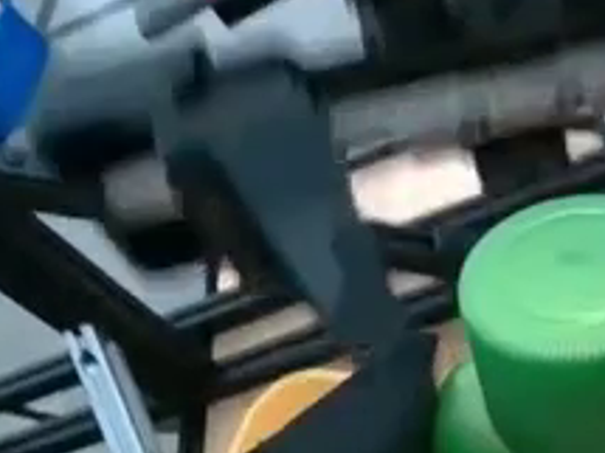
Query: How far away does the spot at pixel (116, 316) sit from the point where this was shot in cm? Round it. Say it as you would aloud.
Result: Fifty-six centimetres
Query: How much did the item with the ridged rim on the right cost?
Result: I can't tell its price from a photo.
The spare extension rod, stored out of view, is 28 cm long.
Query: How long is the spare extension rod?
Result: 28 cm
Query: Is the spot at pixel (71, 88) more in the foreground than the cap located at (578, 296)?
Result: No
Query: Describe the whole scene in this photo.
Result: A blurry close-up shows dark bars and grey, pipe-like parts crossing the view, with a dark angular piece in the middle. A green lidded container stands at the right, with part of a rounded orange object at the bottom and a bit of blue at the upper left. A silvery metal strip pokes up at the lower left.
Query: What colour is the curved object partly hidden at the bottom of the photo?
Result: Orange
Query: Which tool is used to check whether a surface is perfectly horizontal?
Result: A spirit level
